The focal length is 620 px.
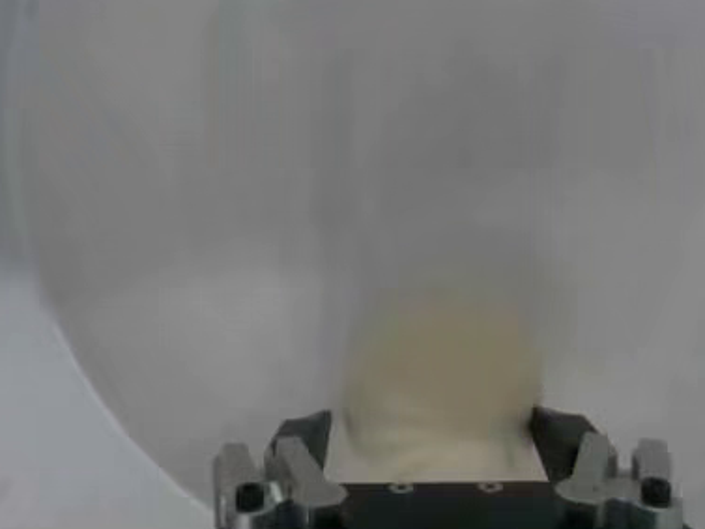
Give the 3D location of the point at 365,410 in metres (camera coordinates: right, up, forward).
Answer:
(0.006, -0.059, 0.247)

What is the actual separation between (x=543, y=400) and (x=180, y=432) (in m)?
0.14

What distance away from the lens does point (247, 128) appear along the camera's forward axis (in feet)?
0.72

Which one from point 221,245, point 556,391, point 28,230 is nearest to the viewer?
point 28,230

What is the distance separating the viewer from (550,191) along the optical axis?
239mm

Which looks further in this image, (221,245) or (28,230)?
(221,245)

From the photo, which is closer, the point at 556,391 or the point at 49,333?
the point at 49,333

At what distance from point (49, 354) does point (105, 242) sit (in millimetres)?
48

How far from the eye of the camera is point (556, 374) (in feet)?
0.81

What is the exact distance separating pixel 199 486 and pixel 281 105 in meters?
0.14

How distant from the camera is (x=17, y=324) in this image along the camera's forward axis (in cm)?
22.1

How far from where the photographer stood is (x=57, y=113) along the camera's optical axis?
7.84 inches

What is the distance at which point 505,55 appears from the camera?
23.0 cm

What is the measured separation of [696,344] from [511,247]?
0.10 m

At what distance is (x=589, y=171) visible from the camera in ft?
0.79

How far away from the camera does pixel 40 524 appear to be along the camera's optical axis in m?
0.23

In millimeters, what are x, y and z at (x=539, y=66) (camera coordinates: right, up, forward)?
(72, 76, 232)

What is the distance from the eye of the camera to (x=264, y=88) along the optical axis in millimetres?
218

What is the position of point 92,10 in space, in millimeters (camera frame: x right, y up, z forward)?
(-80, 78, 198)

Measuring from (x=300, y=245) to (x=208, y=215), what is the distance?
0.03m

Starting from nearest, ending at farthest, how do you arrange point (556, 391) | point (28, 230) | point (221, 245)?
point (28, 230) < point (221, 245) < point (556, 391)

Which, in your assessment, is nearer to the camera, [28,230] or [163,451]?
[28,230]

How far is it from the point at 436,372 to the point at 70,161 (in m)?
0.15
